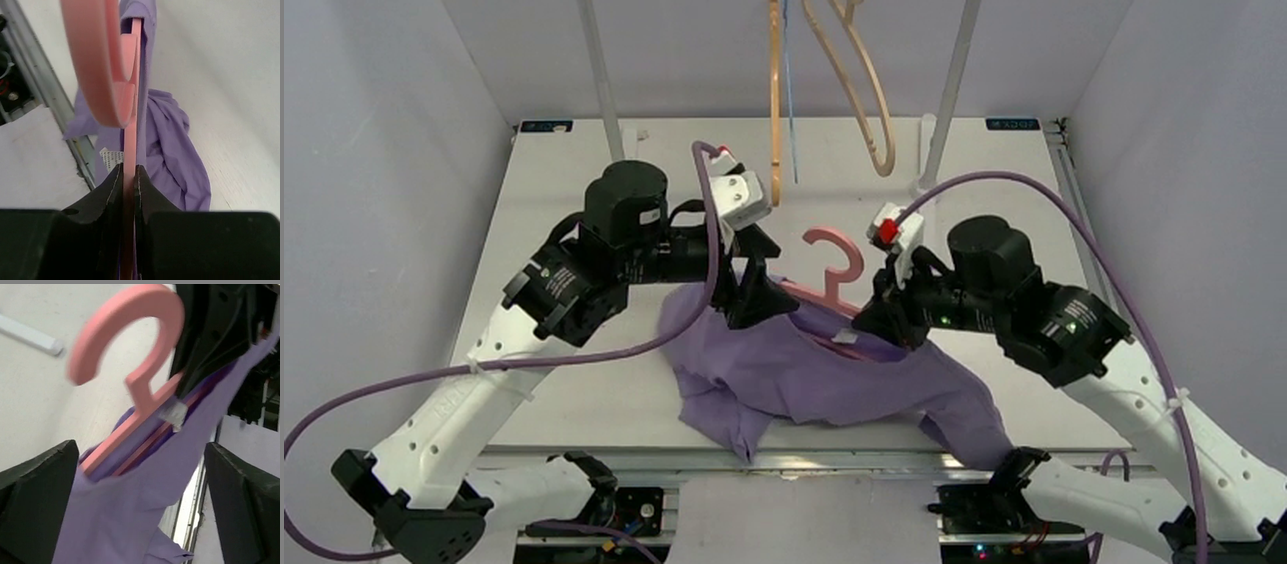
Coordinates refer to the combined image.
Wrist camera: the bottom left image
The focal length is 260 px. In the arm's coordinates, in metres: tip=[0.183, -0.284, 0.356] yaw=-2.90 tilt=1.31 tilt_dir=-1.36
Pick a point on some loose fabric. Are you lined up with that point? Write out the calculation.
Loose fabric: pixel (134, 522)
Spot straight below the gripper: (123, 506)
Gap right in the image ≈ 0.013 m
Gap up in the image ≈ -0.030 m
Image right, in the arm's axes = (cos(yaw), sin(yaw)) = (cos(-2.90), sin(-2.90)) = (-0.971, -0.239)
Image up, in the arm's axes = (-sin(yaw), cos(yaw)) = (0.239, -0.971)
Move = gap right × image right + gap up × image up = 0.013 × (-0.971, -0.239) + (-0.030) × (0.239, -0.971) = (-0.020, 0.026) m
Goal = tip + move = (0.183, -0.284) + (-0.020, 0.026) = (0.163, -0.258) m
Length of the move = √((-0.020)² + 0.026²) = 0.033 m
Lined up (within 0.02 m)? 0.033 ≥ 0.02, so no
